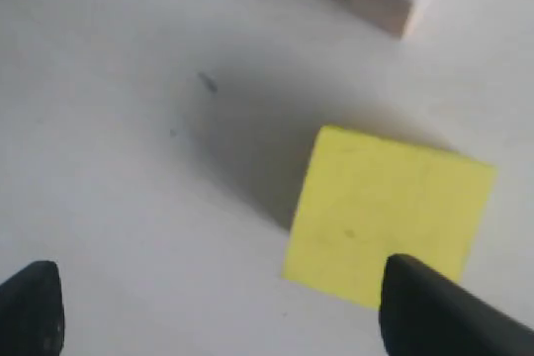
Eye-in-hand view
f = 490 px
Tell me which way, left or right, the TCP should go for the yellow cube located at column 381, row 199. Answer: Right
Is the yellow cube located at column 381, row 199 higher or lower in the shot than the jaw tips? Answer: Higher
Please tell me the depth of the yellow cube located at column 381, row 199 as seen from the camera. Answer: 17.5 centimeters
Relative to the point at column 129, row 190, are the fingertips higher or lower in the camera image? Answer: Lower
